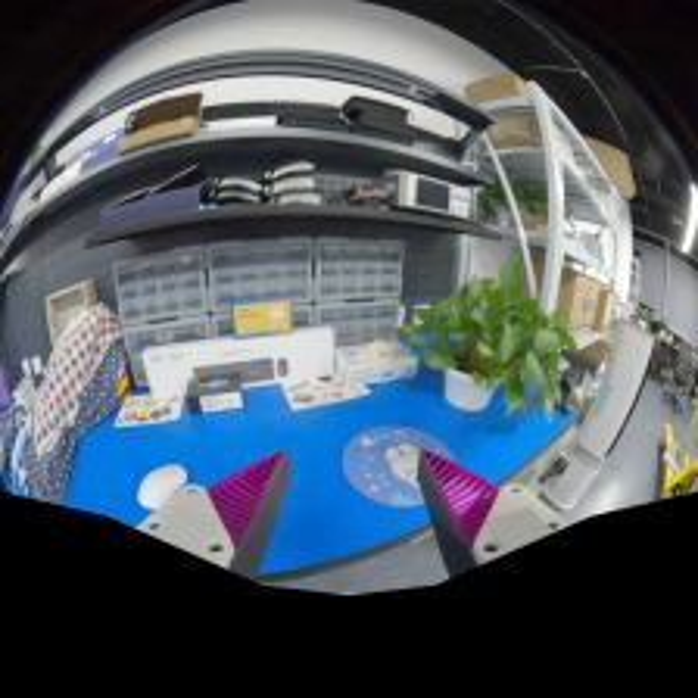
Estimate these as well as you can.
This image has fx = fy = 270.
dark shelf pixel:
(250, 207)
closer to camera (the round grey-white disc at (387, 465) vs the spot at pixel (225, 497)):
The spot at pixel (225, 497)
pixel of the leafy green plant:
(497, 325)
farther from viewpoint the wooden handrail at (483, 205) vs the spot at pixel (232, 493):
No wooden handrail in view
